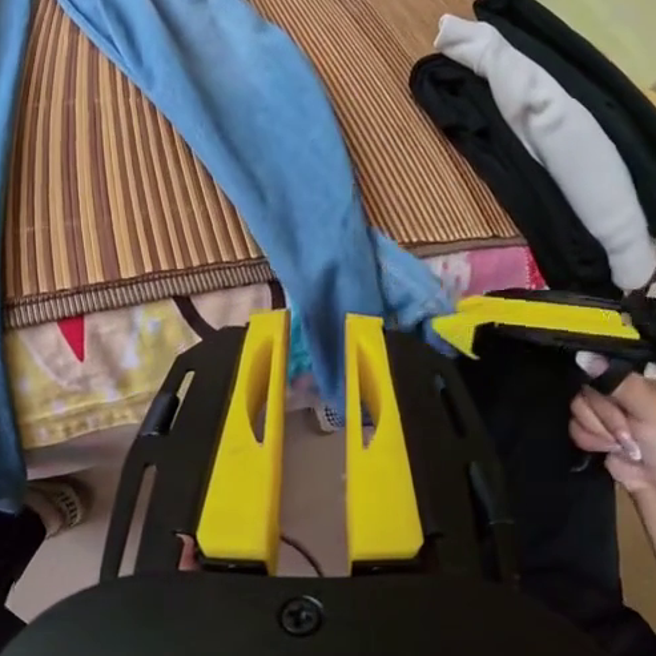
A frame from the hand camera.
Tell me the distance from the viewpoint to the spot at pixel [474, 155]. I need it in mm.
approx. 382 mm
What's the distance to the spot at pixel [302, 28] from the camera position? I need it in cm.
approx. 34.4 cm
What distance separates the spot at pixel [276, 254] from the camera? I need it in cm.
approx. 23.0 cm
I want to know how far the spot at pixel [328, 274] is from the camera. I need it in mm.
approx. 236 mm
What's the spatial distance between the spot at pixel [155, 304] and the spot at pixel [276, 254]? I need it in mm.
approx. 81 mm
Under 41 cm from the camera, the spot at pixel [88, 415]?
yes
